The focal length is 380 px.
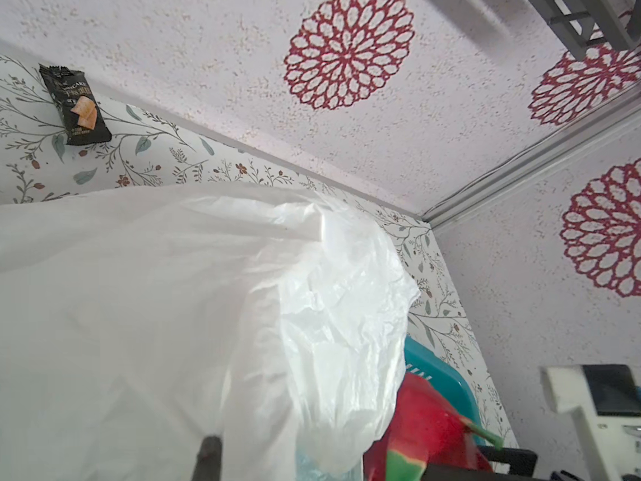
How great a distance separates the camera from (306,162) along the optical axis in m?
0.700

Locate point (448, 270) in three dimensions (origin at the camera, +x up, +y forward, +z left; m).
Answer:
(-0.064, 0.935, -0.272)

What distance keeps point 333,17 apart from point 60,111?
1.134ft

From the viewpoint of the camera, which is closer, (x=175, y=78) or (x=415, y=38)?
(x=175, y=78)

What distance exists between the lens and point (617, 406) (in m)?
0.295

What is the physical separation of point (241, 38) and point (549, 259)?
67.3cm

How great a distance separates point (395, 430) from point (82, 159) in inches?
14.66

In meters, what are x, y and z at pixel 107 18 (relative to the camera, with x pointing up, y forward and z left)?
(0.240, 0.387, 0.243)

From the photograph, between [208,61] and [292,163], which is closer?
[208,61]

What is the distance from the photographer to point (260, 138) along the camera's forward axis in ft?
2.009

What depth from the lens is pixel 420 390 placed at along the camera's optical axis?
31.8 cm

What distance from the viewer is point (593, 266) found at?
76.9 centimetres

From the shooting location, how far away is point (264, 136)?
2.016 ft

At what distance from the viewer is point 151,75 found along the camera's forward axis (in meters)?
0.462

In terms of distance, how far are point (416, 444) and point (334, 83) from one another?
45.6 centimetres

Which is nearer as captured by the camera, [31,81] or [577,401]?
[577,401]

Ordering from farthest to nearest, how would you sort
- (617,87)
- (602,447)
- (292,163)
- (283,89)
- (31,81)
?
(617,87) > (292,163) > (283,89) > (31,81) > (602,447)

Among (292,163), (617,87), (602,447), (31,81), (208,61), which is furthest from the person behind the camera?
(617,87)

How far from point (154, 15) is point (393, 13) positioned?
299 millimetres

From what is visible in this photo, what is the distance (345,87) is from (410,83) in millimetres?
102

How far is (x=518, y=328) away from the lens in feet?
2.696

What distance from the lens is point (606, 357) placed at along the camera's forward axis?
732 millimetres

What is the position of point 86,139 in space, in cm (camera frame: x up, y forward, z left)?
(10.1, 35.4, 24.8)
